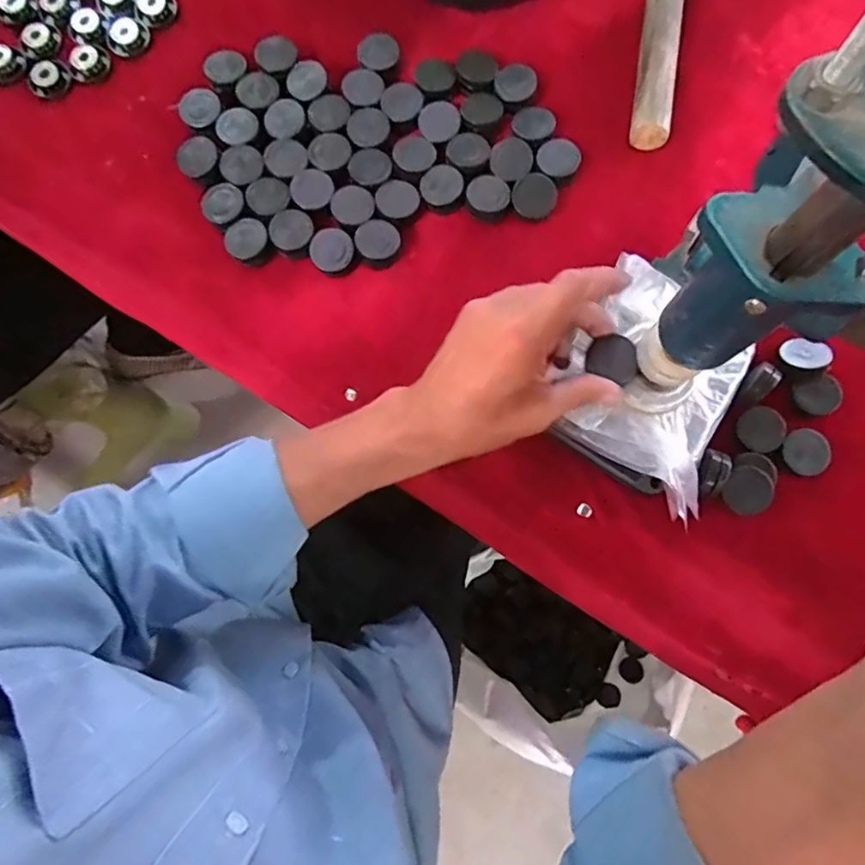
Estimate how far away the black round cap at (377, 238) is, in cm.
42.2
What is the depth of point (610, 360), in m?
0.354
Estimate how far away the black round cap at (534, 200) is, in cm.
42.8
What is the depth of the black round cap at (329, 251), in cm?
41.8
